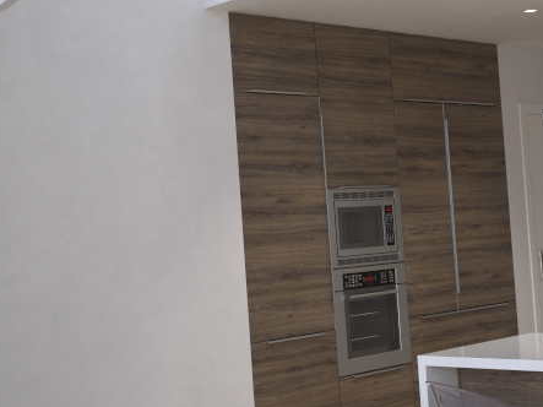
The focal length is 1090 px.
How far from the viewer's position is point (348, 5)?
17.9 feet

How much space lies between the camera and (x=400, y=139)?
20.4 ft

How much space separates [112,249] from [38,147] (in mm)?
562

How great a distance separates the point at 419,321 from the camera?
20.4ft

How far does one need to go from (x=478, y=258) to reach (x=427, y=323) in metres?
0.63

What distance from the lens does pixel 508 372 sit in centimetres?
429

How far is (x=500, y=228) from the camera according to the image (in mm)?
6815

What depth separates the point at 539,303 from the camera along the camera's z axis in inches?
277

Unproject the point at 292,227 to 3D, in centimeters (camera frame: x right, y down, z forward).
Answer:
(11, 12, 561)

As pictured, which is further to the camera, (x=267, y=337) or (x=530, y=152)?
(x=530, y=152)

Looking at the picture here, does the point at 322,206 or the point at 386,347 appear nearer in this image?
the point at 322,206

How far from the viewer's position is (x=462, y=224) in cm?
656

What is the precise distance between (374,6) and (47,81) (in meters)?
1.76

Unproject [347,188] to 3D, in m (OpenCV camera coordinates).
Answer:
(0.41, -0.08, 5.88)

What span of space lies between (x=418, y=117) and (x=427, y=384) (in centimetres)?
251

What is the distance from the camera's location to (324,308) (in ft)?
18.8

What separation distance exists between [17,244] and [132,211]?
59 centimetres

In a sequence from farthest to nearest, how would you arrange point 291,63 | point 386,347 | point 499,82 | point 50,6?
point 386,347, point 499,82, point 291,63, point 50,6

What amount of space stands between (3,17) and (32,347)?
1377 mm

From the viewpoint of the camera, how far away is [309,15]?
5632 millimetres

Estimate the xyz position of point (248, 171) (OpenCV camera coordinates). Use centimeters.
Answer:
(-11, -16, 543)

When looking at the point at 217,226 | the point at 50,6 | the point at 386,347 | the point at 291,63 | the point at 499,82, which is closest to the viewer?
the point at 50,6

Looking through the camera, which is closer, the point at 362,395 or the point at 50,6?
the point at 50,6
